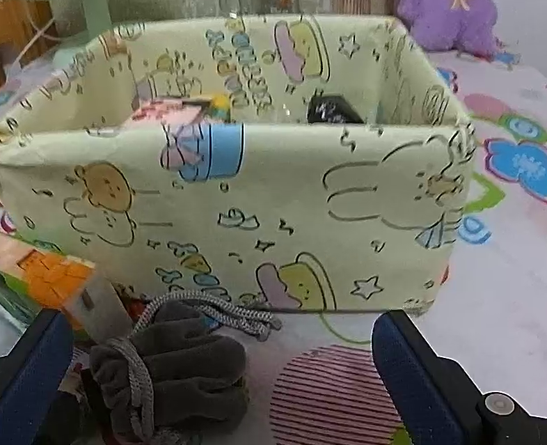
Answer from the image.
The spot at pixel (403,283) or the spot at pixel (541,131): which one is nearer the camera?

the spot at pixel (403,283)

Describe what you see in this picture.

A pale yellow box with cartoon-like prints stands on a colourful patterned surface with a few items inside it, while a dark grey drawstring pouch and an orange and white object lie in front of it near your black gripper fingers.

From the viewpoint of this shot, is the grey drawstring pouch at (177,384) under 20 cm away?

yes

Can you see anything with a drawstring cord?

Yes, there is a small dark grey pouch with a grey cord.

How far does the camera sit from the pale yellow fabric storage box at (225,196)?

15.1 cm

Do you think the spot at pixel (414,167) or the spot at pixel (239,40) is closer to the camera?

the spot at pixel (414,167)

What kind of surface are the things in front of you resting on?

They are resting on a whitish surface with a colourful printed pattern.

